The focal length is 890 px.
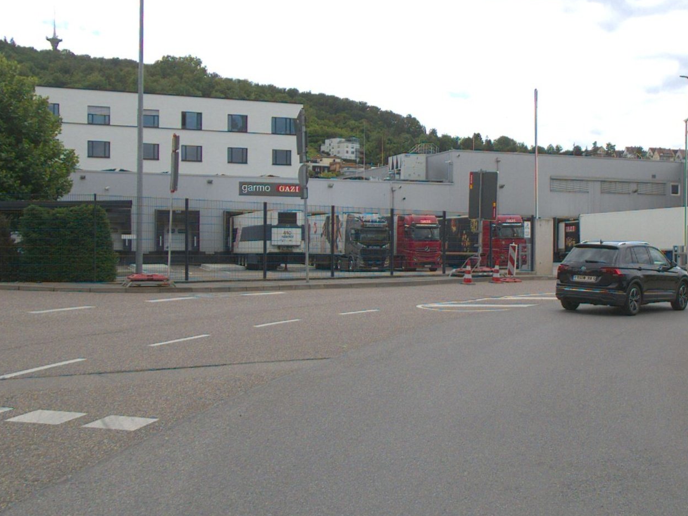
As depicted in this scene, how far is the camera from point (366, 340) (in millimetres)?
13624

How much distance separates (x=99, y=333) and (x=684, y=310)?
14.2 m

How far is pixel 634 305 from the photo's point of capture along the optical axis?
20.0 m

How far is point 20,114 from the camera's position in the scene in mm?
37924

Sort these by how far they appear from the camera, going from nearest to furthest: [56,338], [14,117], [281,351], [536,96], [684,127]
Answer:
[281,351]
[56,338]
[536,96]
[14,117]
[684,127]

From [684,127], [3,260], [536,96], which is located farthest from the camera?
[684,127]

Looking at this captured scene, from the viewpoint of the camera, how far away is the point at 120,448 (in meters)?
6.68

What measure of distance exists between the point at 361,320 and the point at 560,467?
1044 cm

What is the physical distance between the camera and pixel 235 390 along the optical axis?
30.0 ft

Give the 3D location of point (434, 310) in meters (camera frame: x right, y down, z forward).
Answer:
(1.97, 1.08, 19.34)

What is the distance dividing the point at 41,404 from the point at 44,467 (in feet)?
7.33

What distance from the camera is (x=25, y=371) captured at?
1003 centimetres

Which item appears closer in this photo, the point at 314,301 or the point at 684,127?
the point at 314,301

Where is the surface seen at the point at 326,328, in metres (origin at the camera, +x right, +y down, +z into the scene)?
(-0.29, 1.13, 15.15)

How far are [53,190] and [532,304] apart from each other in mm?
24216

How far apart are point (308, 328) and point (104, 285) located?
8.44m

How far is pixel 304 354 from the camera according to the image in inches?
472

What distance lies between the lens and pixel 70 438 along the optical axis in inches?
276

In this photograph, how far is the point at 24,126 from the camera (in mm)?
38503

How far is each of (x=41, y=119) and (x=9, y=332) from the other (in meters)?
26.8

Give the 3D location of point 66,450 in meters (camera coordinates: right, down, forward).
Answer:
(-1.98, 1.31, 6.60)

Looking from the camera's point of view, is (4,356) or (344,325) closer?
(4,356)

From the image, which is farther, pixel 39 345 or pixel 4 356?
pixel 39 345
